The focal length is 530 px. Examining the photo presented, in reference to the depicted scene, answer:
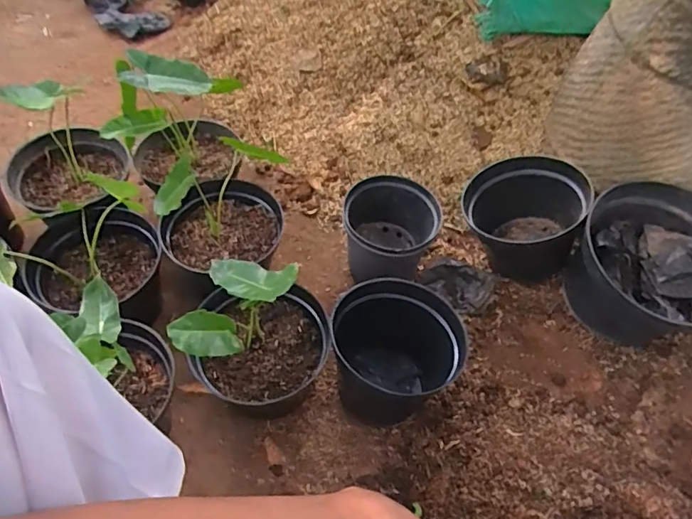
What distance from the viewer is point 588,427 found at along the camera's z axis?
729mm

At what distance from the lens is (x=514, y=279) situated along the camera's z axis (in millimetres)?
896

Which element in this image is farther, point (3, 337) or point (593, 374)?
point (593, 374)

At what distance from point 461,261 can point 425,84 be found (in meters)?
0.338

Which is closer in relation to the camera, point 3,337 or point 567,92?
point 3,337

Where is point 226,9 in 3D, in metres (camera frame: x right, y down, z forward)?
(-0.290, -0.606, 1.276)

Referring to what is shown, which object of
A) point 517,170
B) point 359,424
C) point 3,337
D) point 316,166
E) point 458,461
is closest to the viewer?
point 3,337

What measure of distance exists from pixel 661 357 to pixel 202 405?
702 millimetres

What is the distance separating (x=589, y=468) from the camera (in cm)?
63.3

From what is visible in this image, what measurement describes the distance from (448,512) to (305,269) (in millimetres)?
423

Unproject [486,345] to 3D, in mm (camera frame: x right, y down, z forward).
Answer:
(222, 136, 830)

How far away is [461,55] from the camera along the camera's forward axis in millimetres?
979

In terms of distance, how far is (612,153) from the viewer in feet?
2.748

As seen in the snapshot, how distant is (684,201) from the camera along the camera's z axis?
791 millimetres

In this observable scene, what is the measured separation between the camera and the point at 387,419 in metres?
0.741

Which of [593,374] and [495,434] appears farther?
[593,374]

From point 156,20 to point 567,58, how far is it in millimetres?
942

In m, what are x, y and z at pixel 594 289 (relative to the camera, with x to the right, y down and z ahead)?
(0.409, 0.049, 0.866)

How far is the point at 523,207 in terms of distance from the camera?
3.027 ft

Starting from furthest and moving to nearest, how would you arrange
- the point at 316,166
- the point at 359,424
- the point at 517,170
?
the point at 316,166, the point at 517,170, the point at 359,424

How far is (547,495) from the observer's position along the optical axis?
24.22 inches

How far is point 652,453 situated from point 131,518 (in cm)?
69.1

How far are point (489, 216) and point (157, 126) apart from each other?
57.4cm
